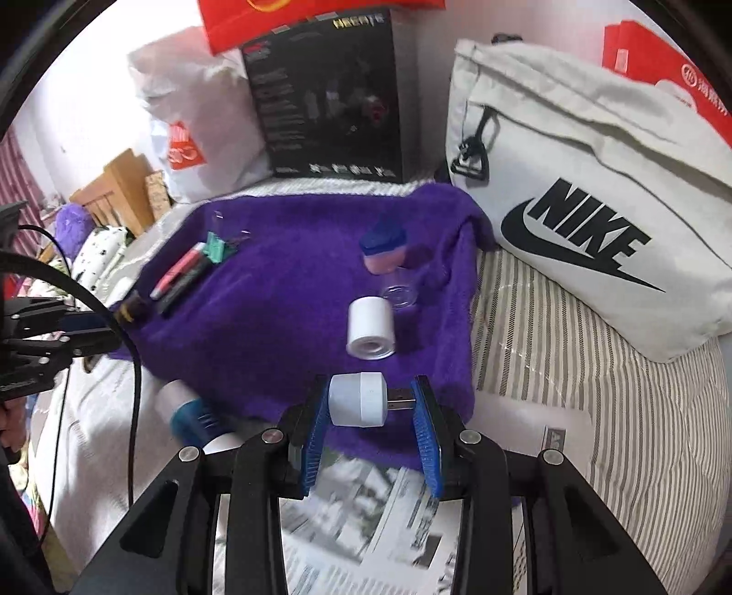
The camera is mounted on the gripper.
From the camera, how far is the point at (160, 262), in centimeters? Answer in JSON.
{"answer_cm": 25.7}
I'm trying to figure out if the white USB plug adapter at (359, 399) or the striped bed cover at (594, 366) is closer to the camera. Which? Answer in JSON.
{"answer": "white USB plug adapter"}
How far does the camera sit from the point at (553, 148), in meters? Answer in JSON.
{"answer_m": 0.148}
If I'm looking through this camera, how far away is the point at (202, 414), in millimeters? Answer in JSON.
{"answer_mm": 144}
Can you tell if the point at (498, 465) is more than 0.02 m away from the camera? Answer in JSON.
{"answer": true}
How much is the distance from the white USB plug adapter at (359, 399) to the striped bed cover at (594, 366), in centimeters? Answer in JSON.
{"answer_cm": 18.4}
